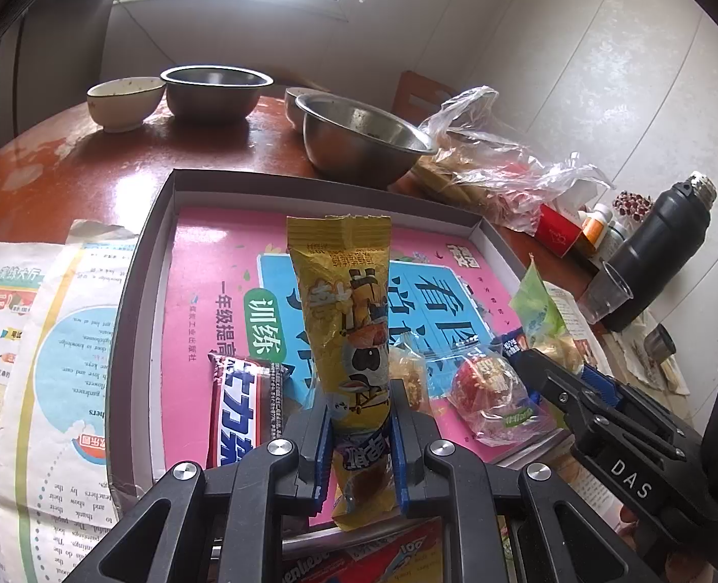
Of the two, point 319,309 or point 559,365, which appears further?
point 559,365

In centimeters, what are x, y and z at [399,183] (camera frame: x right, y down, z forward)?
(5.2, -14.1, 39.2)

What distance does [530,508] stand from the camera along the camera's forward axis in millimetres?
51

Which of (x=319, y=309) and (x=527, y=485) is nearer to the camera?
(x=527, y=485)

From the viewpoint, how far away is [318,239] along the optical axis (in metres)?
0.09

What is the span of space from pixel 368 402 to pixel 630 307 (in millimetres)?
474

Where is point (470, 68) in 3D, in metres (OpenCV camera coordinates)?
(0.507, -1.045, 1.120)

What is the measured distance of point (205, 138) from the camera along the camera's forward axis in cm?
31.7

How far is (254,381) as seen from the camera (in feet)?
0.39

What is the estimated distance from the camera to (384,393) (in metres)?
0.10

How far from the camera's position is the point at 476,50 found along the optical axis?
1052 mm

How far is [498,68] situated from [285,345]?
1424mm

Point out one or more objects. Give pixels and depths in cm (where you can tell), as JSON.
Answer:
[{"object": "red-topped cake", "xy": [494, 396], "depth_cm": 14.7}, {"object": "red-and-white chocolate bar wrapper", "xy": [239, 411], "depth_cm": 10.9}, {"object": "shallow grey cardboard tray", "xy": [143, 243], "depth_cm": 13.5}, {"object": "red-brown round table", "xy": [56, 162]}]

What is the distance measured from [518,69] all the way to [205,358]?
4.556ft

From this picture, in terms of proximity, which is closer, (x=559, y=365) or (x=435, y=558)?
(x=435, y=558)

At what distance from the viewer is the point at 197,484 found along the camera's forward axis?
0.06 metres

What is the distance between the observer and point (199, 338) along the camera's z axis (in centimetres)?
14.2

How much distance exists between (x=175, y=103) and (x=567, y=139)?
107.8cm
